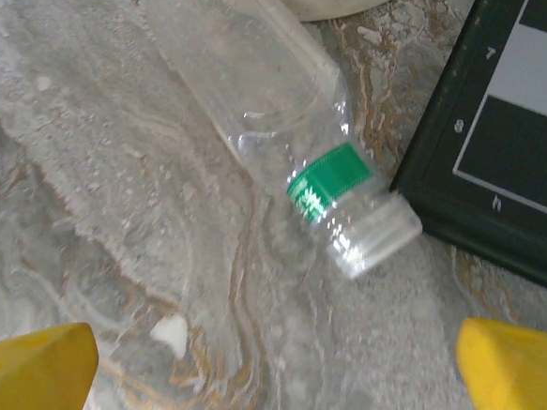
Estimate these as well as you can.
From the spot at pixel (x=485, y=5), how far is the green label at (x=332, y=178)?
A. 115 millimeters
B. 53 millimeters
A.

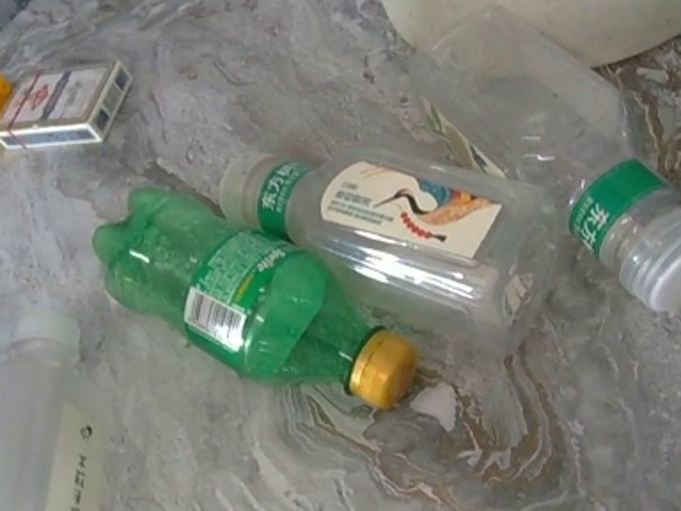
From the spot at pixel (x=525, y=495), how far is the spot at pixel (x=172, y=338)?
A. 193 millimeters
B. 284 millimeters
A.

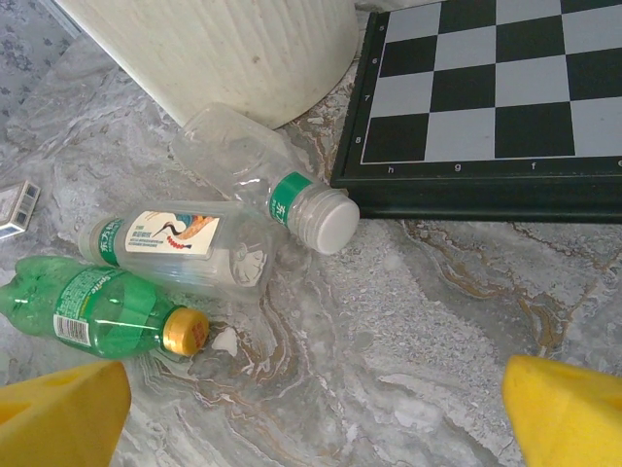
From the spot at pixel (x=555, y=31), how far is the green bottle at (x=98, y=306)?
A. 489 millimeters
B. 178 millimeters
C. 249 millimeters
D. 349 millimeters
D.

